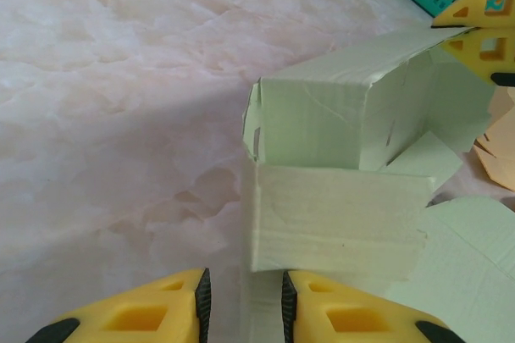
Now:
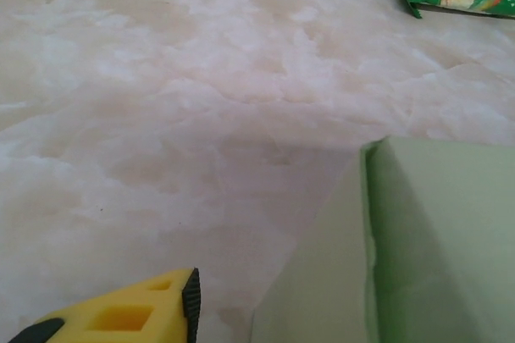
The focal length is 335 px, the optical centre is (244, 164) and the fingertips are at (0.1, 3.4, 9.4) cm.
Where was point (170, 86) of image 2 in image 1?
out of view
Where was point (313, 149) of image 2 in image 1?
[139, 95]
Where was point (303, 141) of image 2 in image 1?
[129, 91]
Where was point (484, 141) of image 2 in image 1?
[256, 61]
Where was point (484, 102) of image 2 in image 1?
[250, 35]
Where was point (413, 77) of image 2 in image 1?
[198, 25]
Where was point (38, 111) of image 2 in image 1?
out of view
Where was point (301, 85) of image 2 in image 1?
[111, 47]
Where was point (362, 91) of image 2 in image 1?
[162, 42]
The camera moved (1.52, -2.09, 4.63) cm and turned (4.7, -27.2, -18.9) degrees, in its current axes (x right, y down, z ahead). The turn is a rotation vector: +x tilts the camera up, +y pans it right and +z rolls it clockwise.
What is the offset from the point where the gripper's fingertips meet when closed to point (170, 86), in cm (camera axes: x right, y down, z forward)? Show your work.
In image 1: out of view, so can't triangulate
Depth ≈ 18.7 cm
Right of the camera = (x - centre x) × depth / focal length = (170 - 244) × 18.7 / 335 = -4.1 cm
Down from the camera = (y - centre y) × depth / focal length = (86 - 164) × 18.7 / 335 = -4.4 cm
Offset = (right, down, depth) - fingertips = (-4.1, -4.4, 18.7) - (0.1, 3.4, 9.4) = (-4.2, -7.8, 9.3) cm
Between the fingers? no
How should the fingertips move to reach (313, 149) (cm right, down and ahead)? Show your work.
In image 1: (139, 95)
Lens distortion: small
Without the rotation = (139, 95) rotated by (-4.7, 27.2, 18.9) degrees = (322, 121)
Disparity in y = 121 - 149 = -28 px
Pixels from centre = 121 - 164 = -43 px
Depth = (focal length × move down - pixels from centre × move ahead) / disparity = (335 × (-2.09) - (-43) × 4.63) / (-28) = (-700.15 - (-199.09)) / (-28) = -501.06 / (-28) = 17.9 cm
Right of the camera = (x - centre x) × depth / focal length = (313 - 244) × 17.9 / 335 = 3.7 cm
Down from the camera = (y - centre y) × depth / focal length = (149 - 164) × 17.9 / 335 = -0.8 cm
Offset = (right, down, depth) - fingertips = (3.7, -0.8, 17.9) - (0.1, 3.4, 9.4) = (3.6, -4.2, 8.5) cm
Between the fingers? no
